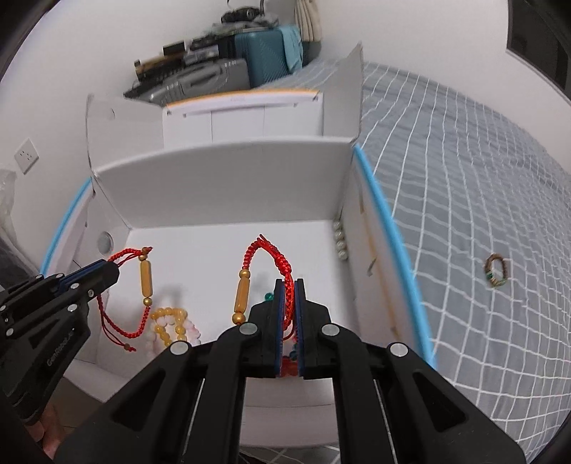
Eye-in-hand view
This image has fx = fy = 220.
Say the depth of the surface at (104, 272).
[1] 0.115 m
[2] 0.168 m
[1]
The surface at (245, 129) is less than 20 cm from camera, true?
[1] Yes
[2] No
[2]
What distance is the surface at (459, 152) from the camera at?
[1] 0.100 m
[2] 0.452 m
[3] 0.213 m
[2]
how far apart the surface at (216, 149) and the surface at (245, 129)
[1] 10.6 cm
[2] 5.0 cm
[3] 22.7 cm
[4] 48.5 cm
[3]
